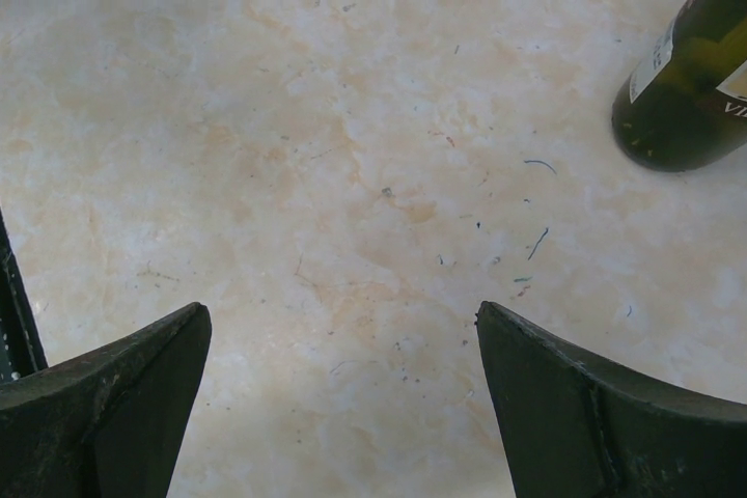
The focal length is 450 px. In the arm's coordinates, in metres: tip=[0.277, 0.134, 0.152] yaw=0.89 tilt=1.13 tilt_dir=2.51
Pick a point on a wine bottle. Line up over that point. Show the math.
Wine bottle: at (708, 92)
Spot straight below the gripper: (369, 341)
Offset right in the picture ≈ 0.168 m
Offset up in the picture ≈ 0.110 m
Picture right, in the arm's axes = (cos(yaw), sin(yaw)) = (cos(0.89), sin(0.89)) = (0.629, 0.777)
Picture up, in the arm's axes = (-sin(yaw), cos(yaw)) = (-0.777, 0.629)
Move = offset right × picture right + offset up × picture up = 0.168 × (0.629, 0.777) + 0.110 × (-0.777, 0.629) = (0.020, 0.200) m
Goal = tip + move = (0.277, 0.134) + (0.020, 0.200) = (0.297, 0.334) m
Length of the move = √(0.020² + 0.200²) = 0.201 m
Lined up before the move (within 0.02 m)? 0.201 ≥ 0.02, so no
